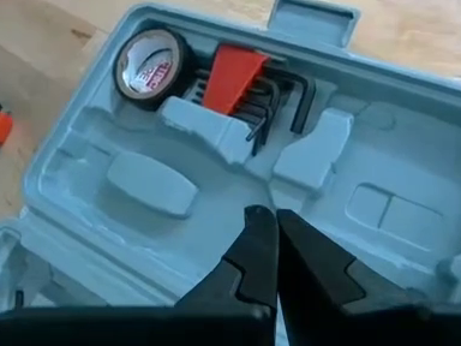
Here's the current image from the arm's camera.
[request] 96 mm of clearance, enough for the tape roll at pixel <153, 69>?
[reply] Yes.
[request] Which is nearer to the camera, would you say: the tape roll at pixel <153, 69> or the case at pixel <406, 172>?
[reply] The case.
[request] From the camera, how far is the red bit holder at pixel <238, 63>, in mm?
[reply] About 190 mm.
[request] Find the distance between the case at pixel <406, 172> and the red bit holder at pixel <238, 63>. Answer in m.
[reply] About 0.092 m.
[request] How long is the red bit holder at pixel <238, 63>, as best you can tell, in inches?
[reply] About 1.3 in.
